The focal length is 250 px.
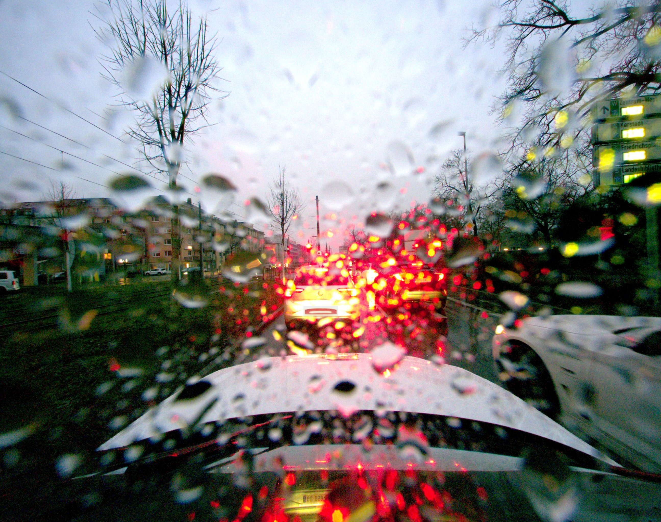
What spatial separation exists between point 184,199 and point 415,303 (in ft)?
20.8

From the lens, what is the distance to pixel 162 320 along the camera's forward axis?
21.4ft

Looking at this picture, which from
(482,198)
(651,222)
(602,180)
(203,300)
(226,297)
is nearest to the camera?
(602,180)

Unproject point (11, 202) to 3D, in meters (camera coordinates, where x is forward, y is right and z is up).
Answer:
(32.92, -43.05, 7.47)

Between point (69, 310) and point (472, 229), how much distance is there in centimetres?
1829

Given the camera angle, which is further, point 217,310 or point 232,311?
point 217,310

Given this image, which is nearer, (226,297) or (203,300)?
(203,300)

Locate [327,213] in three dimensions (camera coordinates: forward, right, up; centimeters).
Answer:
(3161, -98, 586)

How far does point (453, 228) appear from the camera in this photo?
47.5 ft

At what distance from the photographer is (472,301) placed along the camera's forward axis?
8.77 meters

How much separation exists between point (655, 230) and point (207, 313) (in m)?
31.2

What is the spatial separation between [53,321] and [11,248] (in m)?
33.7

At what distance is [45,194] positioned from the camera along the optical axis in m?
14.2

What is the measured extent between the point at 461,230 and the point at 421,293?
8.79 m

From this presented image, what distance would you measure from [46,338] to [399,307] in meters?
8.31

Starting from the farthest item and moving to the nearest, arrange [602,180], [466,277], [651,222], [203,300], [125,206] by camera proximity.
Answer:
1. [125,206]
2. [651,222]
3. [466,277]
4. [203,300]
5. [602,180]

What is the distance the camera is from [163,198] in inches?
188

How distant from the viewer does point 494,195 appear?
1330 centimetres

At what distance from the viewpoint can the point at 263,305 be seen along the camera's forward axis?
7908mm

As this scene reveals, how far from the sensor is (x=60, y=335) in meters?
5.45

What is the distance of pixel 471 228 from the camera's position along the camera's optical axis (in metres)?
14.0

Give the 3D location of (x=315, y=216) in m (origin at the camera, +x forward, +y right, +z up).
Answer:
(31.59, -2.48, 5.44)

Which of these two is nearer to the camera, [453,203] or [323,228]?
[453,203]
